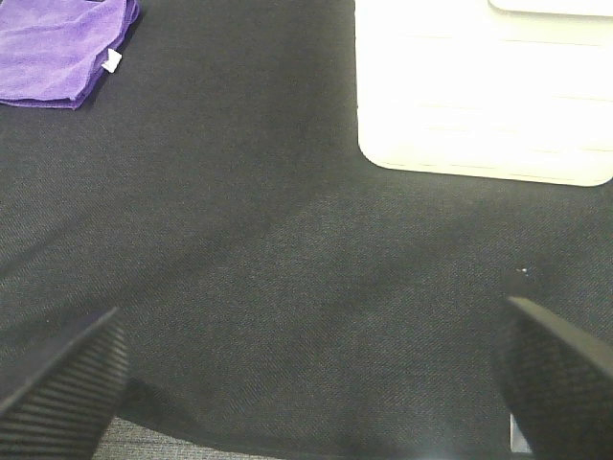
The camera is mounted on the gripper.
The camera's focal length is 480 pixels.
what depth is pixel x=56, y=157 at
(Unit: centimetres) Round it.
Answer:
41 cm
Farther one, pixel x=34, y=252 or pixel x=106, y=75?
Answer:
pixel x=106, y=75
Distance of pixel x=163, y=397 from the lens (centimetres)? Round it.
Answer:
30 cm
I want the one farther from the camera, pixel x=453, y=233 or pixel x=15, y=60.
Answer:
pixel x=15, y=60
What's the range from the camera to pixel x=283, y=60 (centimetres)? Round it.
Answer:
47 cm
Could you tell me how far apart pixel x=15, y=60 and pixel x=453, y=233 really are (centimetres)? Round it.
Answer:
43 cm
